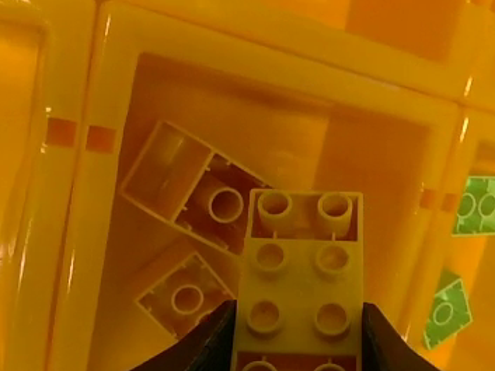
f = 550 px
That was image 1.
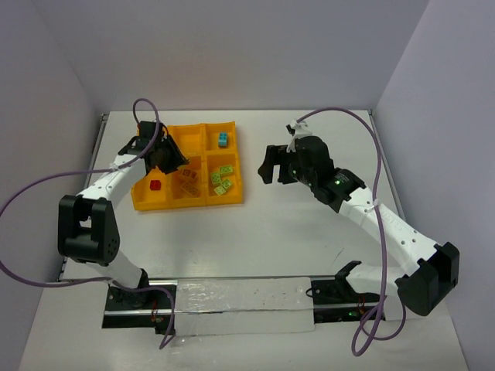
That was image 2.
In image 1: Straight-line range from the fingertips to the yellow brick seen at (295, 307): 1.3 centimetres.
